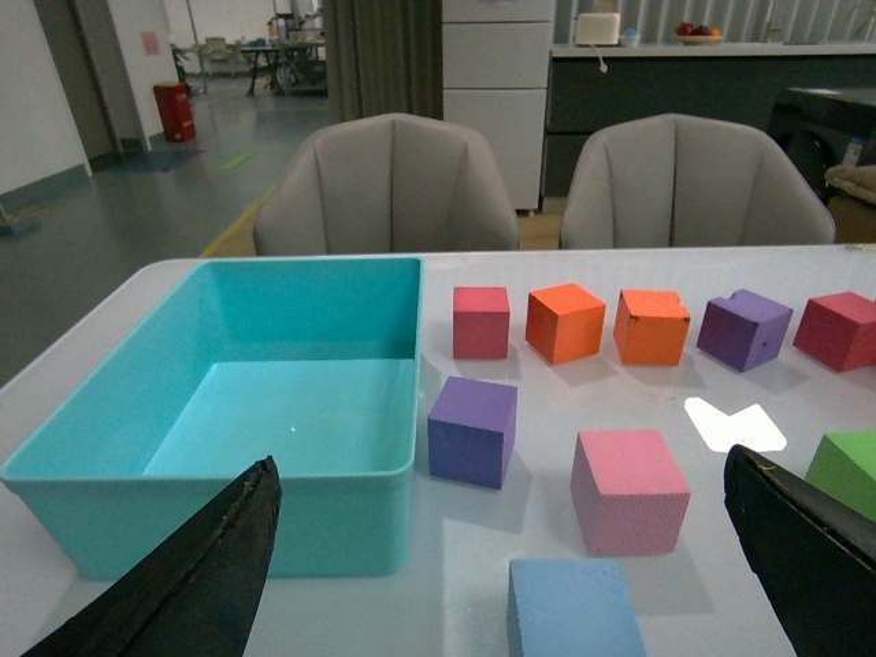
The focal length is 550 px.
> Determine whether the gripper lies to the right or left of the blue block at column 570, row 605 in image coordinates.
left
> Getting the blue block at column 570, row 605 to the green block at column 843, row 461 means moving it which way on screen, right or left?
right
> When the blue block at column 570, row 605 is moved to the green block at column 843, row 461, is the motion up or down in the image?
up
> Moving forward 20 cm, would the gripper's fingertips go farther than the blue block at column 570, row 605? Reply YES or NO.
YES
